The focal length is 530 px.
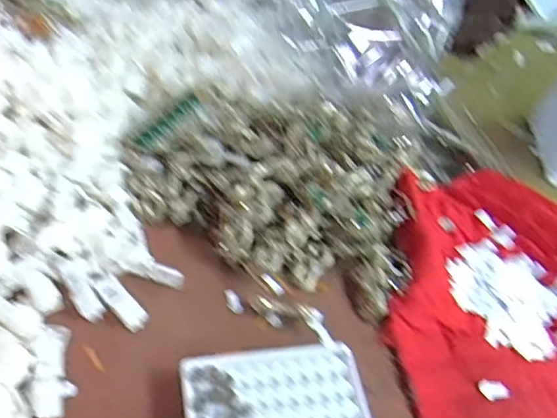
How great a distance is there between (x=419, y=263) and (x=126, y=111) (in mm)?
318

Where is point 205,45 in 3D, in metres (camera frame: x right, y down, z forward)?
(-0.087, -0.193, 0.607)

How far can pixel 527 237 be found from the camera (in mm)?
518

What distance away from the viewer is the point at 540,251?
20.21 inches

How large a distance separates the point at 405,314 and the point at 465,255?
9.9cm

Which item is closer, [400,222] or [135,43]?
[400,222]

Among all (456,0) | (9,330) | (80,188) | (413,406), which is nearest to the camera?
(9,330)

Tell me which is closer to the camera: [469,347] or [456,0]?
[469,347]

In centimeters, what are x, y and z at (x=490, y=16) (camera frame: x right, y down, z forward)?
(27.3, -25.3, 72.3)

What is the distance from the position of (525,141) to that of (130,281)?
42.5 cm

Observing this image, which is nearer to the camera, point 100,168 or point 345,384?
point 345,384

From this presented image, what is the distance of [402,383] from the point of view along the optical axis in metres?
0.442

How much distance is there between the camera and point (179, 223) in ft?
1.621

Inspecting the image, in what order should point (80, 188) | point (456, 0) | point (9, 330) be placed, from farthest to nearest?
1. point (456, 0)
2. point (80, 188)
3. point (9, 330)

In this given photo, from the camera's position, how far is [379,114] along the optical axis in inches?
23.83

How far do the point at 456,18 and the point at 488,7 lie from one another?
19.0cm

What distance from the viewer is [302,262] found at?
48.4 cm

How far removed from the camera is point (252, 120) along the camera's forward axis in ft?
1.843

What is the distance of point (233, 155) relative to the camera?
0.525m

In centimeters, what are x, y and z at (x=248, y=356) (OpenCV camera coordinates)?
(-2.4, 11.4, 41.3)

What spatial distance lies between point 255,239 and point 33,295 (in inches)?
7.75

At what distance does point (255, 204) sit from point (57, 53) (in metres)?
0.264

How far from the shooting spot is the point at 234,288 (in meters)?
0.466
